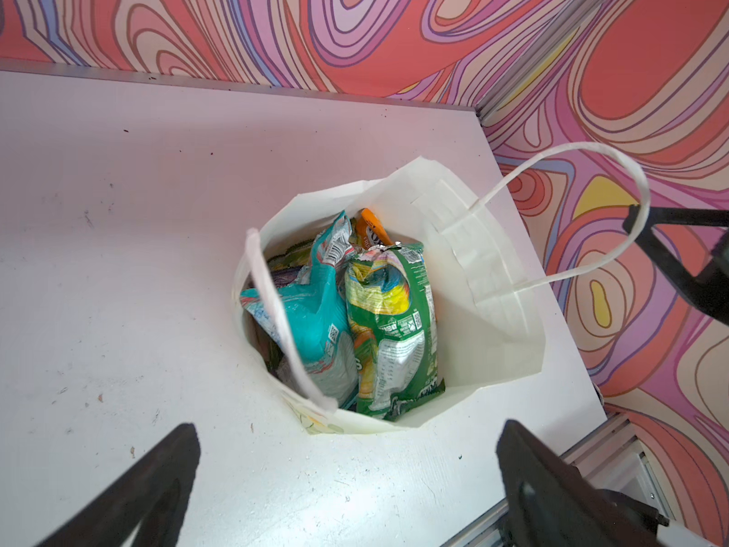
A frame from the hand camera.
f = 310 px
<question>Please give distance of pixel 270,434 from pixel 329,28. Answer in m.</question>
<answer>I'd say 0.60 m.</answer>
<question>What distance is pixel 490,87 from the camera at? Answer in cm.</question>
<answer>Depth: 78 cm.</answer>
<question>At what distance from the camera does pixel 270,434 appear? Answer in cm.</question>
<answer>37 cm or so.</answer>
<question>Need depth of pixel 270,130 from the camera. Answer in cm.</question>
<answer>Estimated at 51 cm.</answer>
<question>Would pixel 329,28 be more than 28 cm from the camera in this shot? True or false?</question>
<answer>true</answer>
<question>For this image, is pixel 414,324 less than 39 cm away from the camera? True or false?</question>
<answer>true</answer>
